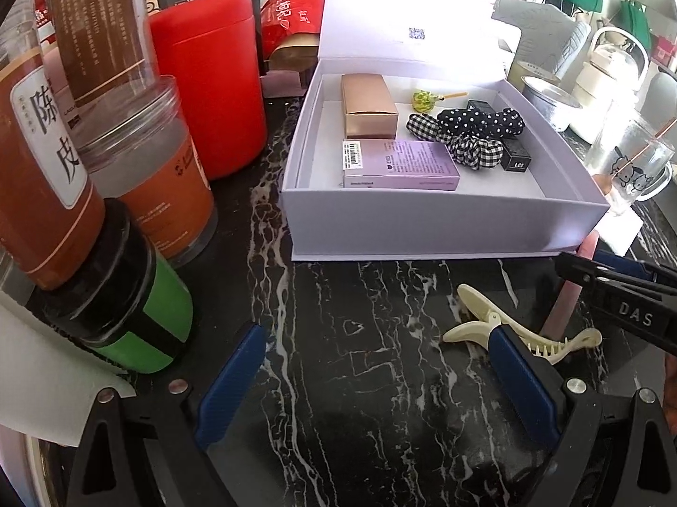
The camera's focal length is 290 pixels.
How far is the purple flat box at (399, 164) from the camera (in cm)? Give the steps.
Real size ≈ 9.1 cm
Endpoints: (342, 162), (456, 166)
Size in pixels = √((456 − 342)² + (166 − 162)²) = 114 px
Distance from the camera = focal length × real size / size in pixels = 290 × 9.1 / 114 = 23.1 cm
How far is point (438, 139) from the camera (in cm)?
24.7
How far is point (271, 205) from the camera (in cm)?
20.9
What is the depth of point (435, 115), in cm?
30.6
